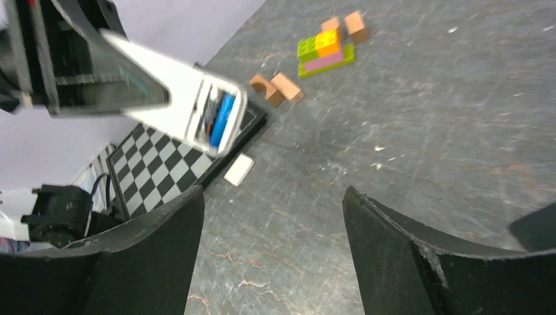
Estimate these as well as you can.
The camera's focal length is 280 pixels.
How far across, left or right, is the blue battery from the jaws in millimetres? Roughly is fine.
Left by 33 mm.
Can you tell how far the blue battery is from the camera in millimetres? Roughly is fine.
~204 mm.
